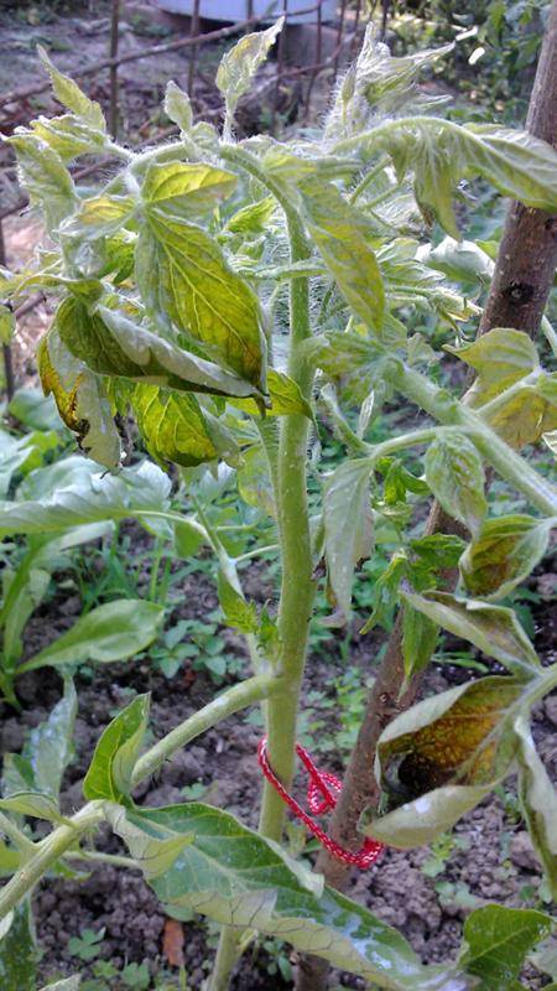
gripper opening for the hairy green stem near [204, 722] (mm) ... 8
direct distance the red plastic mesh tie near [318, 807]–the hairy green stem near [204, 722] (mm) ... 172
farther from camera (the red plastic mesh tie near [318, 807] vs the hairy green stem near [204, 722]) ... red plastic mesh tie
